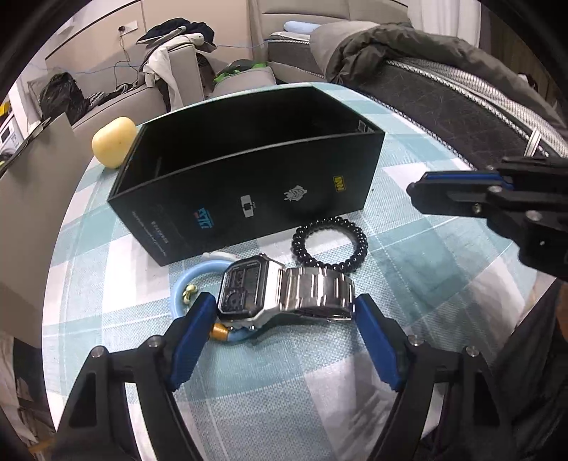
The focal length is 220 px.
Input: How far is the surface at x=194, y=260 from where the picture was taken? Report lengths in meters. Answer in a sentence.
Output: The surface at x=194, y=260 lies at roughly 0.152 meters from the camera.
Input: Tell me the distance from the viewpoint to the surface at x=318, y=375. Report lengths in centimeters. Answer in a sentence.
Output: The surface at x=318, y=375 appears at a camera distance of 10.5 centimeters.
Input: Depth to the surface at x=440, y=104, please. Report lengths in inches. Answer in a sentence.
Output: The estimated depth of the surface at x=440, y=104 from the camera is 15.8 inches.
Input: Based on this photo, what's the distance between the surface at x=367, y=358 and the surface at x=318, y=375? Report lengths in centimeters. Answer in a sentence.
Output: Between the surface at x=367, y=358 and the surface at x=318, y=375, the distance is 3.0 centimeters.
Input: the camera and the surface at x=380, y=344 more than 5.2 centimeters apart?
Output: Yep.
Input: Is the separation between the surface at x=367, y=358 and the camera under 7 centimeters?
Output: Nope.
